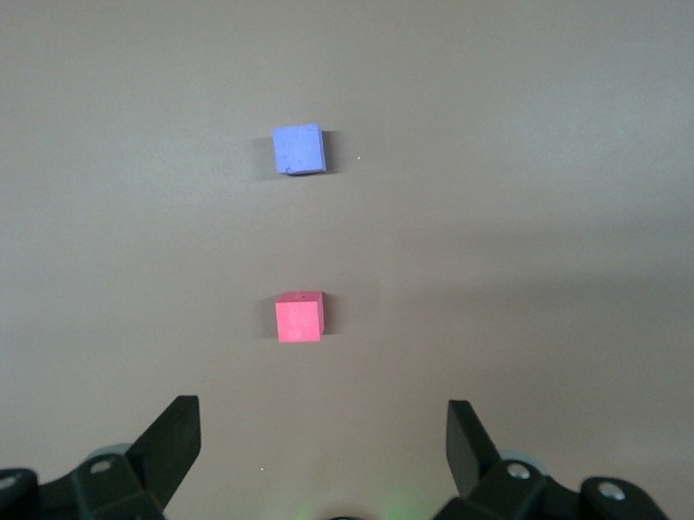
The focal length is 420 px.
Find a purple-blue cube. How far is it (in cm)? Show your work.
Location: (299, 154)
Edge pixels: (296, 125), (302, 174)
Apparent size = √((302 - 296)² + (174 - 125)²) = 49 px
True size ≈ 6.3 cm
Depth = focal length · true size / apparent size = 420 · 6.3 / 49 = 54.0 cm
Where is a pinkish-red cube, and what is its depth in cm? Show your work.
Location: (299, 309)
Edge pixels: (299, 291), (299, 341)
Apparent size = 341 - 291 = 50 px
True size ≈ 7.3 cm
Depth = focal length · true size / apparent size = 420 · 7.3 / 50 = 61.3 cm
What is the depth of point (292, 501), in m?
0.714
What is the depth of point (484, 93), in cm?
59.0
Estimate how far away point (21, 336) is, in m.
0.680
